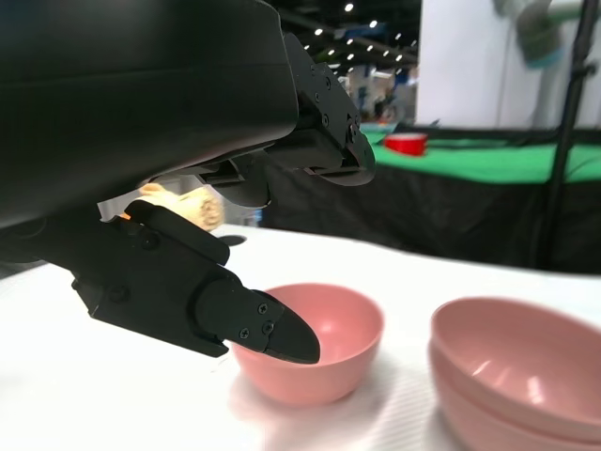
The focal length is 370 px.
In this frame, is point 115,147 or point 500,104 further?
point 500,104

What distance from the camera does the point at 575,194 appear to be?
66.1 cm

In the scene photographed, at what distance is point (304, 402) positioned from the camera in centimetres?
23.5

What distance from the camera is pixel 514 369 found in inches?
10.26

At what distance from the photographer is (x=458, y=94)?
1.819 m

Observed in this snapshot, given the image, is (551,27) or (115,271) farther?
(551,27)

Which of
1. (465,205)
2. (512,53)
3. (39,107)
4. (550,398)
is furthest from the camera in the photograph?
(512,53)

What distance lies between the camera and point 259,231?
62.3cm

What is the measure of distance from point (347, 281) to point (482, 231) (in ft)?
1.408

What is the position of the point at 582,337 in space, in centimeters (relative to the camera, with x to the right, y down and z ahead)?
(17.8, 7.2, 23.6)

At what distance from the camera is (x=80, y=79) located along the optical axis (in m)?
0.058

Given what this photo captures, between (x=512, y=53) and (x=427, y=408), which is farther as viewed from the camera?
(x=512, y=53)

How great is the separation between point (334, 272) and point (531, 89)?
4.724 feet

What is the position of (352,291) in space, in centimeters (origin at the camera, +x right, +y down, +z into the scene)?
(3.8, 5.3, 30.0)

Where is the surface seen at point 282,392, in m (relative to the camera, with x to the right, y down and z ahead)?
(-0.015, 0.104, 0.231)

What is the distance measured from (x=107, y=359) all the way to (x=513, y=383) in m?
0.305

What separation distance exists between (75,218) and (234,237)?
0.510 metres

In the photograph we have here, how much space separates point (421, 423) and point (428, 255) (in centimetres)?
58.5

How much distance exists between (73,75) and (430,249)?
0.800 metres

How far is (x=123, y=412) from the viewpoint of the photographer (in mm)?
246

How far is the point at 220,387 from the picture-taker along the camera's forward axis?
27.3 cm

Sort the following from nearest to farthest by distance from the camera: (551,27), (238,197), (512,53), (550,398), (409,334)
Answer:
(238,197) < (550,398) < (409,334) < (551,27) < (512,53)

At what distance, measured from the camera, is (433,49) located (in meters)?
1.861
